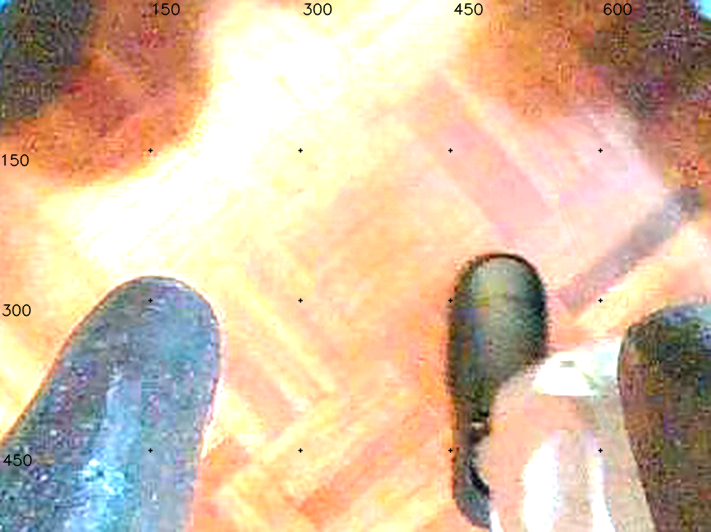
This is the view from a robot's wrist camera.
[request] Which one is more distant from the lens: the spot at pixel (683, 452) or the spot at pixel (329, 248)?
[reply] Measured from the camera, the farther of the spot at pixel (683, 452) and the spot at pixel (329, 248) is the spot at pixel (329, 248).
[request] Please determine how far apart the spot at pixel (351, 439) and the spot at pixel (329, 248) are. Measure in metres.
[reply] Going straight from the spot at pixel (351, 439) to the spot at pixel (329, 248) covers 0.145 m.
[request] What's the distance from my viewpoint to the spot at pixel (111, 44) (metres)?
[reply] The estimated depth of the spot at pixel (111, 44) from the camera is 0.650 m.
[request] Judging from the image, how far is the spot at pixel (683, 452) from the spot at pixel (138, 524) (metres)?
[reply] As the crow flies, the spot at pixel (683, 452) to the spot at pixel (138, 524) is 0.056 m.
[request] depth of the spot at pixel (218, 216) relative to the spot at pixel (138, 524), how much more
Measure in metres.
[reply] The range offset of the spot at pixel (218, 216) beyond the spot at pixel (138, 524) is 0.595 m.
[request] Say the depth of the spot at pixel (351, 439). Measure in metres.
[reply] From the viewpoint of this photo, the spot at pixel (351, 439) is 0.664 m away.
